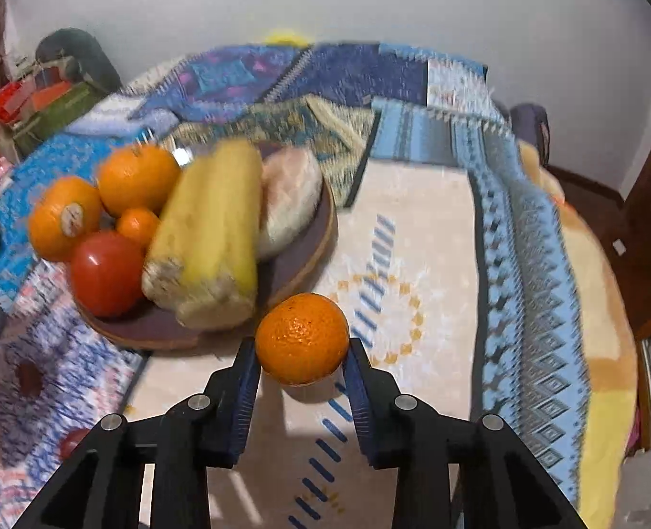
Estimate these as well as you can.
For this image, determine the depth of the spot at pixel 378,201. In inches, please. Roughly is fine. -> ~8 inches
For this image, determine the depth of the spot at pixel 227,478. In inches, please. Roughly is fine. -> ~4 inches
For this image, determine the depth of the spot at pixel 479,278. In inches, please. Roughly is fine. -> ~6 inches
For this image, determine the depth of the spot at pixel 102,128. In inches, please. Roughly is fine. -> ~12 inches
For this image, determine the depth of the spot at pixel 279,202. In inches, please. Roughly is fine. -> ~6 inches
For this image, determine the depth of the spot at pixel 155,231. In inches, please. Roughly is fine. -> ~6 inches
